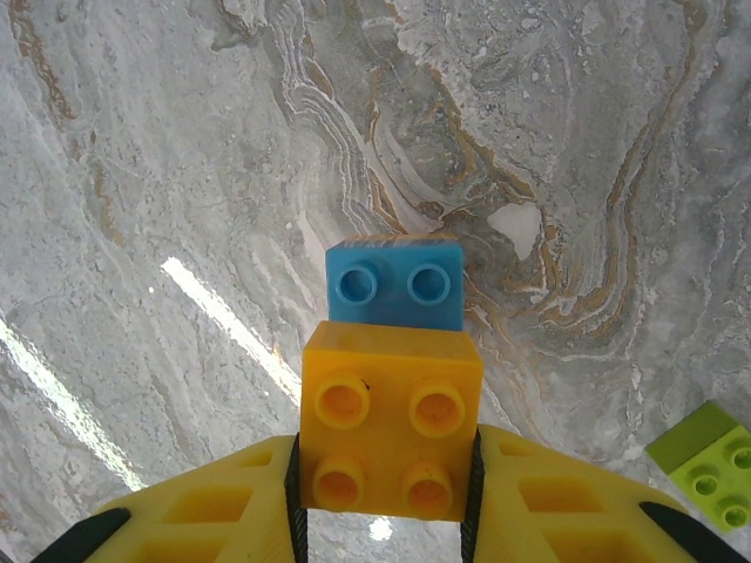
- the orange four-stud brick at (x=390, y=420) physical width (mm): 32
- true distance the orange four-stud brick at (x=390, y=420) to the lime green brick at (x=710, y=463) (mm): 149
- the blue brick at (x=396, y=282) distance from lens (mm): 104
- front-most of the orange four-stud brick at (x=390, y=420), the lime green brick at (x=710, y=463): orange four-stud brick
